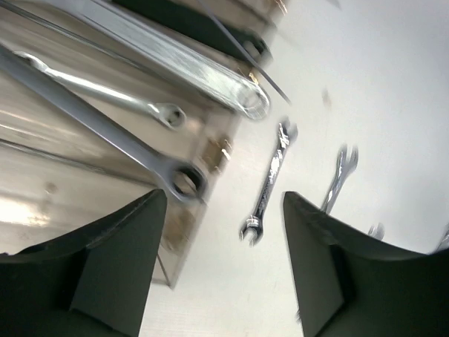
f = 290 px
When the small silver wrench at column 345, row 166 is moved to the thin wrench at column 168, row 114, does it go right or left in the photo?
left
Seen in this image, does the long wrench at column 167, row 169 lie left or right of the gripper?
left
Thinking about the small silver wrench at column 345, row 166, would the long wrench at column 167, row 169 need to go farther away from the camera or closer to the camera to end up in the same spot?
farther
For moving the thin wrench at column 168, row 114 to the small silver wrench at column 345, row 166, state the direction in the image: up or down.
down
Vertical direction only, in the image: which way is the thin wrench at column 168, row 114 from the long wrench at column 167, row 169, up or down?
up
